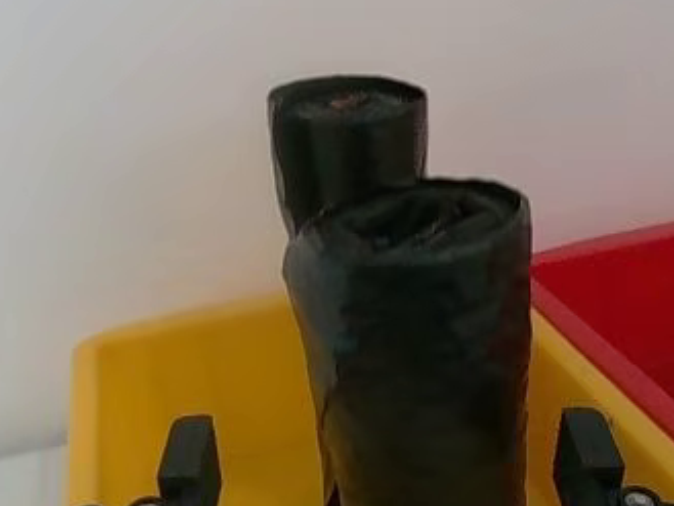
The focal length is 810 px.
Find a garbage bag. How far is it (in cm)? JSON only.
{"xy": [416, 373], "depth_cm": 15.5}
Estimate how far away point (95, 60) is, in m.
0.307
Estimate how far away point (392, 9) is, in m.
0.326
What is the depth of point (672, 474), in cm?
22.9
